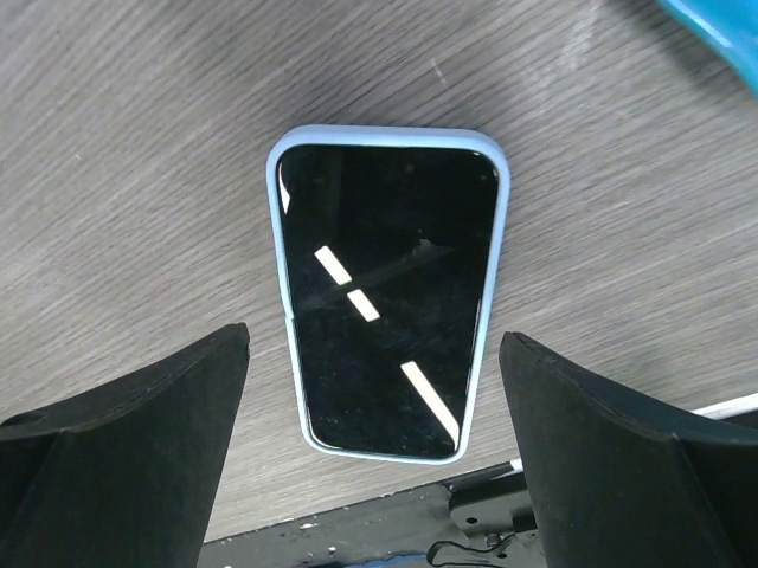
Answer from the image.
the phone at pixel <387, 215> less than 2 centimeters from the end effector fingertips
Write 1 for yes and 0 for no. 0
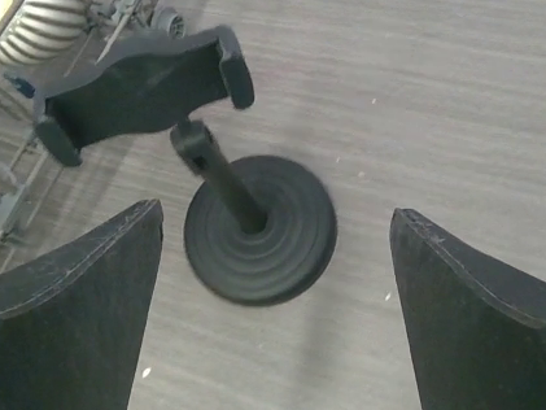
the stand at pixel <260, 226> less than 30 centimeters from the end effector fingertips
Write 1 for yes and 0 for no. 1
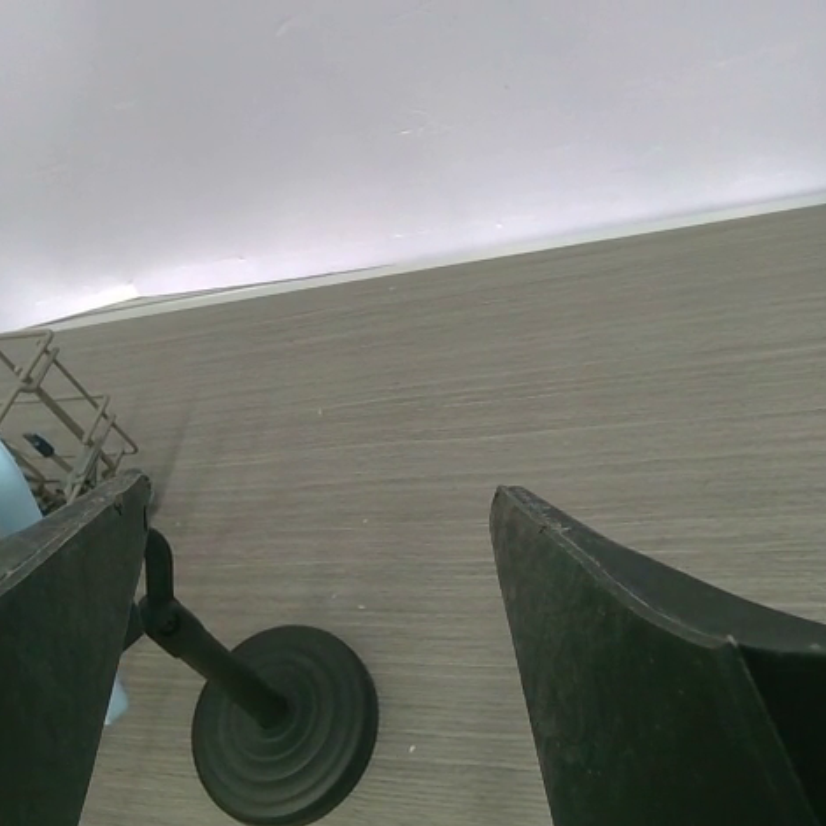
the stand at pixel <284, 714> less than 70 centimeters from the end effector fingertips
Write 1 for yes and 0 for no. 1
